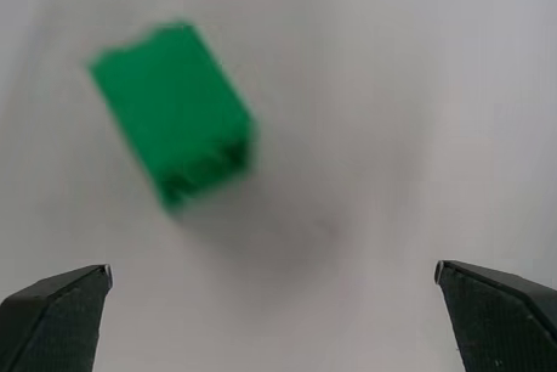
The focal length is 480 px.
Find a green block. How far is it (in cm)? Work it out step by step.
Position in the image: (172, 102)
Edges: (141, 40), (218, 184)
Size in the image = √((218 - 141)² + (184 - 40)²) = 163 px
True size ≈ 4.7 cm
Depth = focal length × true size / size in the image = 480 × 4.7 / 163 = 13.8 cm
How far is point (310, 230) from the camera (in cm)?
15.2
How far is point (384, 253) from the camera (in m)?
0.151
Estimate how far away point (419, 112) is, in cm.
16.5
